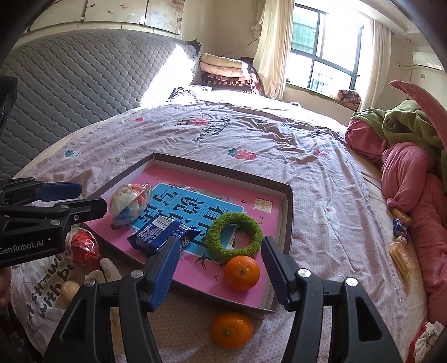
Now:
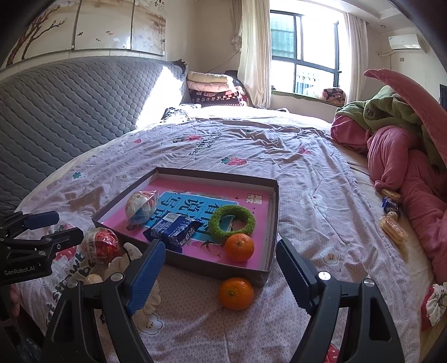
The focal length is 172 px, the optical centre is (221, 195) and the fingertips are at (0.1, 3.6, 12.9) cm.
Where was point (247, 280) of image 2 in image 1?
[246, 316]
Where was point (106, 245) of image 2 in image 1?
[83, 252]
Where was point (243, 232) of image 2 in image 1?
[248, 254]
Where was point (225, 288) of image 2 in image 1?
[220, 325]
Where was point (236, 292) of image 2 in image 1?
[233, 332]
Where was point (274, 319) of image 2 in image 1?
[270, 358]
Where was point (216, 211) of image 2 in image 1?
[218, 219]
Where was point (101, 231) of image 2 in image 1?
[79, 233]
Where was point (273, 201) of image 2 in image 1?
[284, 211]
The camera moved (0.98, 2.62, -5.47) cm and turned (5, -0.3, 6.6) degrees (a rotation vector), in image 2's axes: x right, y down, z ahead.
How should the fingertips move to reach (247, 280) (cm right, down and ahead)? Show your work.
In image 1: (246, 316)
Lens distortion: too large to triangulate
Depth by eye ≈ 17.4 cm
Right of the camera ≈ 2.8 cm
Down from the camera ≈ 9.5 cm
From the fingertips = (right, down, depth) − fingertips = (2.8, 9.5, 17.4) − (0.1, 3.6, 12.9) = (2.7, 5.9, 4.5) cm
Between the fingers? no
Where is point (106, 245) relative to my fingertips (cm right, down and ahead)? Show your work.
In image 1: (83, 252)
Lens distortion: too large to triangulate
Depth by eye ≈ 19.1 cm
Right of the camera ≈ -16.0 cm
Down from the camera ≈ 6.9 cm
From the fingertips = (right, down, depth) − fingertips = (-16.0, 6.9, 19.1) − (0.1, 3.6, 12.9) = (-16.1, 3.3, 6.2) cm
Between the fingers? no
